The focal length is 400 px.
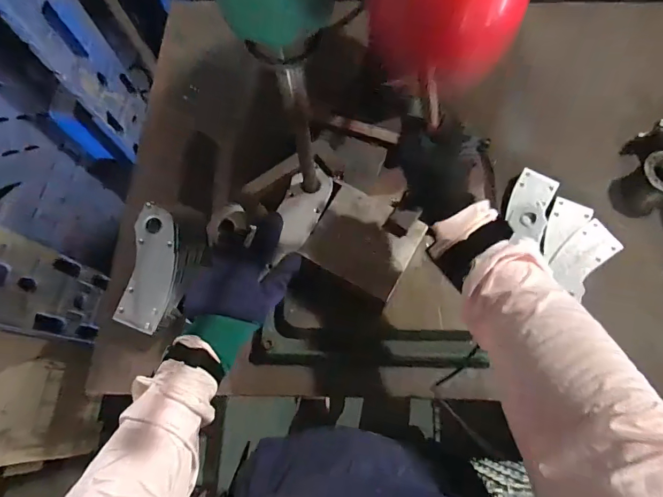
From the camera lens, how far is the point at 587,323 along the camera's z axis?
0.963 ft

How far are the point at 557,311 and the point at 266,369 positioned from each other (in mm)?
431

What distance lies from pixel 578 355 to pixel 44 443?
1170mm

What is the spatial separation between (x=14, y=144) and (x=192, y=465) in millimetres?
727

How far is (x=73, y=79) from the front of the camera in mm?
752

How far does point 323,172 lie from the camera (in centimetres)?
55.0

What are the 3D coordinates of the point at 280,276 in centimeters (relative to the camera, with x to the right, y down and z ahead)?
(-6.1, 3.3, 49.2)

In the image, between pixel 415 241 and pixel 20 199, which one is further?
pixel 20 199

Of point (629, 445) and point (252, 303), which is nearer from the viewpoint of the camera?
point (629, 445)

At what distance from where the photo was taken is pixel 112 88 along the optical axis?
2.817ft

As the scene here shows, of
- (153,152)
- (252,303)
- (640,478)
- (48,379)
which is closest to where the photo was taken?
(640,478)

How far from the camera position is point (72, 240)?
95.6 centimetres

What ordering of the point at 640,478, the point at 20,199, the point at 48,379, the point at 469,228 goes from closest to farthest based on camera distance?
the point at 640,478, the point at 469,228, the point at 20,199, the point at 48,379

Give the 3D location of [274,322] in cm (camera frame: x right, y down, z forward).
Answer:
(-8.2, 10.8, 59.1)

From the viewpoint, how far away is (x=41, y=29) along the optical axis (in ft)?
2.218

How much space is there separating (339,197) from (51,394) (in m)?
0.916

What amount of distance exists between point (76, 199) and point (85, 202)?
2.4cm

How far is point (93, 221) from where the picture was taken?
3.297 feet

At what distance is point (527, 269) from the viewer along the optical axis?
32.6 centimetres

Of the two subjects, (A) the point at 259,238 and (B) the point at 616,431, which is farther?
(A) the point at 259,238

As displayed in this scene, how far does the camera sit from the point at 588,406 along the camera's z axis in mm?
270

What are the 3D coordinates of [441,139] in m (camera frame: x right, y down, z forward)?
(0.096, -0.094, 0.344)

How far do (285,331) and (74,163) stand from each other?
69.1 cm
